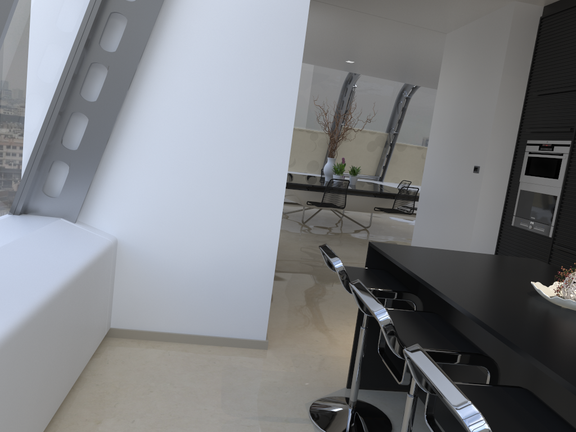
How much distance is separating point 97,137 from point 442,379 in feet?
7.84

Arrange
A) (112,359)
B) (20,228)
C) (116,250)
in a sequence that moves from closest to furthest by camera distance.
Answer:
1. (20,228)
2. (112,359)
3. (116,250)

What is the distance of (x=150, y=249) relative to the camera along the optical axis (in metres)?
3.06

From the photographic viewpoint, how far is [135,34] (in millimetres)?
2778

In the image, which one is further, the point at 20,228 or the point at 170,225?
the point at 170,225

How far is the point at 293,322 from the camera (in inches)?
149

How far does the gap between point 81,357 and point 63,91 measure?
1420 mm

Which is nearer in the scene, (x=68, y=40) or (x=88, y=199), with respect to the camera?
(x=68, y=40)

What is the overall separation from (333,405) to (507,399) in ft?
4.51

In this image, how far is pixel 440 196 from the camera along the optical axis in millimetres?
5741

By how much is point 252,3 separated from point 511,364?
2322 millimetres

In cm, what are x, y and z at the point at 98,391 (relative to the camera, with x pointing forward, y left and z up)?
(246, 93, -87)

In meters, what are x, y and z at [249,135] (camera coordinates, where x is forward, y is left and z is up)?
(3.02, 0.23, 0.49)

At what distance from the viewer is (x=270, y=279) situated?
317cm

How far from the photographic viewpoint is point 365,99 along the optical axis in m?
11.6

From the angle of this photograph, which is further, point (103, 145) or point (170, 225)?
point (170, 225)

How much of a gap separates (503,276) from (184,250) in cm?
181

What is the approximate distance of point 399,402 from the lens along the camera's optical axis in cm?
276

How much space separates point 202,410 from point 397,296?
110cm

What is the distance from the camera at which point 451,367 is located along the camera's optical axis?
7.70ft

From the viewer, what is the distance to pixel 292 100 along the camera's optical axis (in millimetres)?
3014

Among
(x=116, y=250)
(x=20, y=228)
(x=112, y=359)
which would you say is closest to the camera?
(x=20, y=228)

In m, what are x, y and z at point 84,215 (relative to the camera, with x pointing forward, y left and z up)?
(2.99, 1.22, 0.00)
